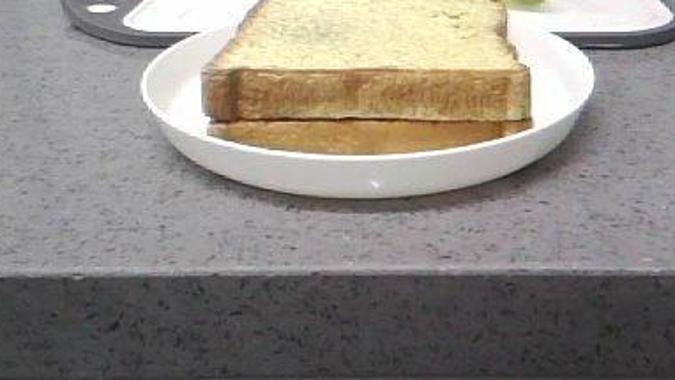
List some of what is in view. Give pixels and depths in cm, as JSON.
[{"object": "white round plate", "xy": [172, 71], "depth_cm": 37.7}]
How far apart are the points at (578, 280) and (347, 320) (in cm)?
7.1
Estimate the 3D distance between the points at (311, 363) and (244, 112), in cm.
9.1
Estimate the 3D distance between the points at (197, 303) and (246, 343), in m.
0.02
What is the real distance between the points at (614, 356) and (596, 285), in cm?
2.7
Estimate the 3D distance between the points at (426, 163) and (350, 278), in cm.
4.6
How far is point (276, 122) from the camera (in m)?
0.31
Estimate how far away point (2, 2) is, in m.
0.89
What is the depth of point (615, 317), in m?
0.27
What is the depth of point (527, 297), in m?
0.26
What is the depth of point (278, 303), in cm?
26.2
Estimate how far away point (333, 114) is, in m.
0.30
